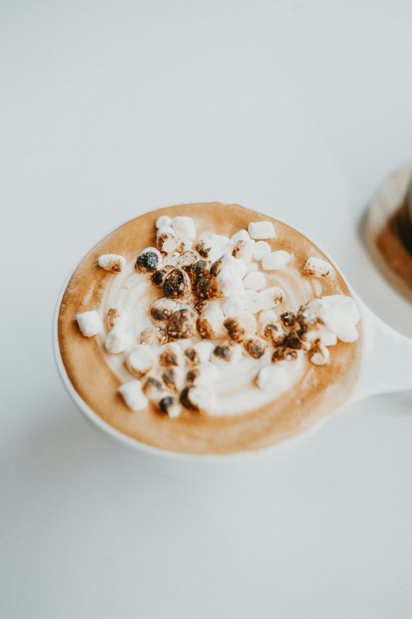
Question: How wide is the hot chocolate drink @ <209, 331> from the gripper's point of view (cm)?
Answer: 9.8

